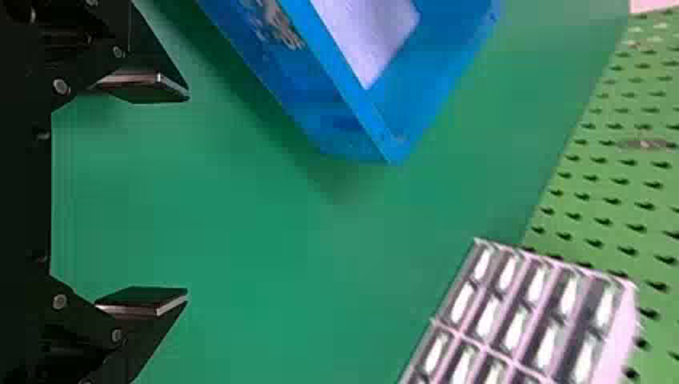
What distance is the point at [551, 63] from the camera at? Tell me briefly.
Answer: It's 68.2 centimetres away.
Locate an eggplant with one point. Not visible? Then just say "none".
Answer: none
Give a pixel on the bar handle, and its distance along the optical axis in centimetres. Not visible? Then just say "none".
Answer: none
